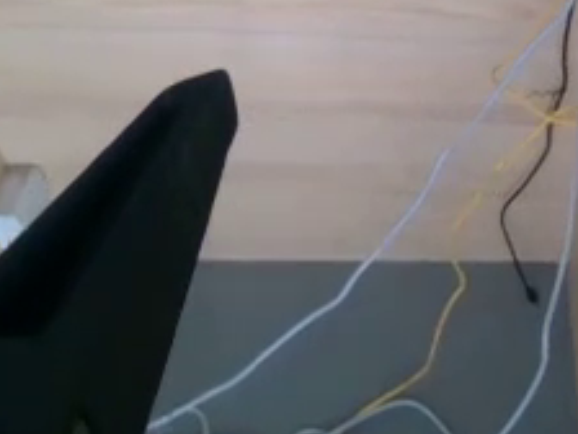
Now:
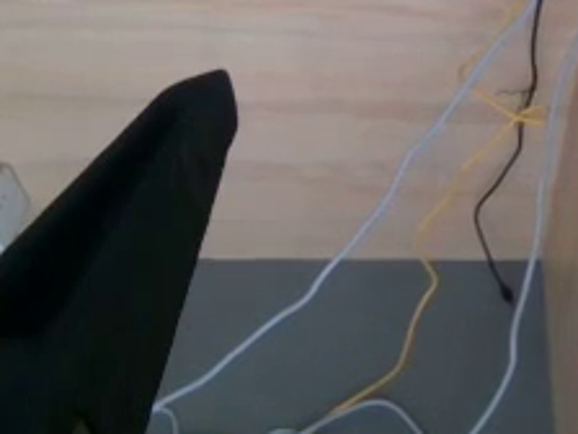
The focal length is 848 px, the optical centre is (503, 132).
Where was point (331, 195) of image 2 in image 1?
[359, 195]
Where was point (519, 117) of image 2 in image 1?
[551, 118]
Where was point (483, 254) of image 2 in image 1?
[510, 256]
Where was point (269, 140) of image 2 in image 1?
[299, 142]
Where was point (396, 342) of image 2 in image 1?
[423, 342]
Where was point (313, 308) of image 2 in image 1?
[340, 309]
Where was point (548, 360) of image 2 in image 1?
[575, 360]
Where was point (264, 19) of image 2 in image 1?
[297, 20]
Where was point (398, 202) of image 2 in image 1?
[425, 203]
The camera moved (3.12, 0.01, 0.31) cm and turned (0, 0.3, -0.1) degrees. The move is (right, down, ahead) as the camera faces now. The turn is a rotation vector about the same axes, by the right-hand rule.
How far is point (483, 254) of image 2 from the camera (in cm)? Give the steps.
Same point in image 1: (510, 256)
Lens distortion: small
Corrected for the turn = (510, 256) rotated by (0, -0.3, 0.1) degrees = (505, 256)
Shift in x = 505 − 483 = 22 px
Pixels from centre = 505 − 503 = 2 px
Depth = (focal length × move right − pixels from centre × move ahead) ÷ shift = (848 × 3.12 − 2 × 0.31) ÷ 22 = (2645.76 − 0.62) ÷ 22 = 2645.14 ÷ 22 = 120.2 cm
